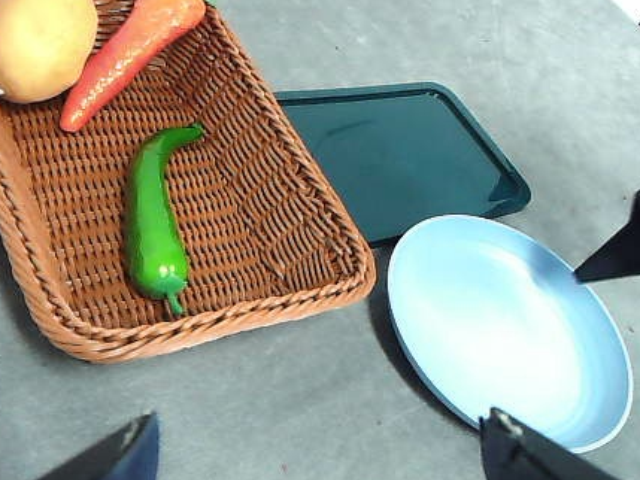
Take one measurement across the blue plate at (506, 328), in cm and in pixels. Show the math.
Physical span ≈ 19.6 cm
Edges: (404, 233), (611, 440)
Apparent span = √((611 − 404)² + (440 − 233)²) = 293 px
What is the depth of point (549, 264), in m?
0.545
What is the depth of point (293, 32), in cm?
63.8
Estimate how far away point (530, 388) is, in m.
0.485
